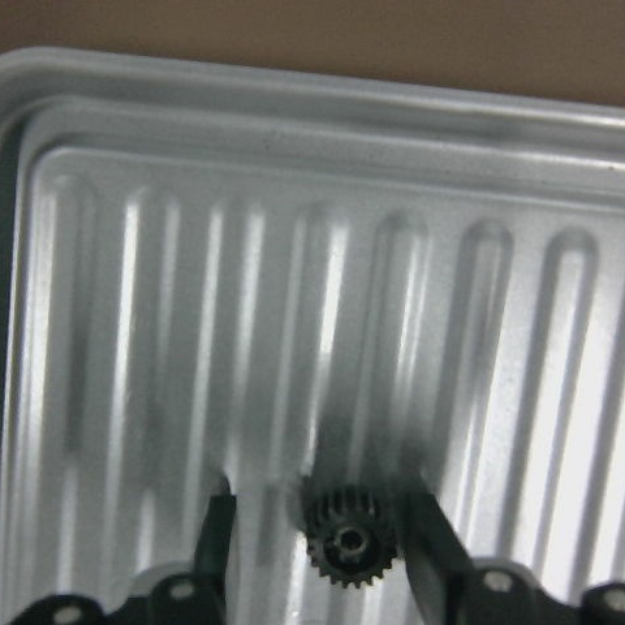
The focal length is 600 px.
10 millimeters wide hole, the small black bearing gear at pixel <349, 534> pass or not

No.

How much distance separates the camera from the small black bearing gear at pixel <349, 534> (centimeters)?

14.5 centimeters.

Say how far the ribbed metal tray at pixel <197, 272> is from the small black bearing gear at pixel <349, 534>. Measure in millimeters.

73 millimeters.

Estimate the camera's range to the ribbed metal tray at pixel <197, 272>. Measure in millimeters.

147 millimeters.

